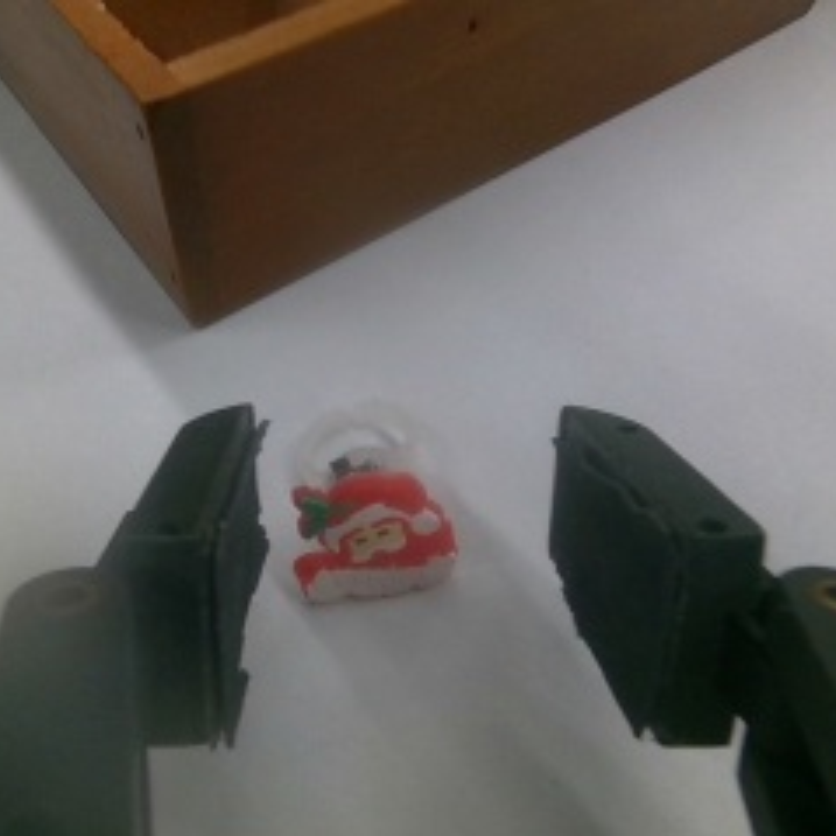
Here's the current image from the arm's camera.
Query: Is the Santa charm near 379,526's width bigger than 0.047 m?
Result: No
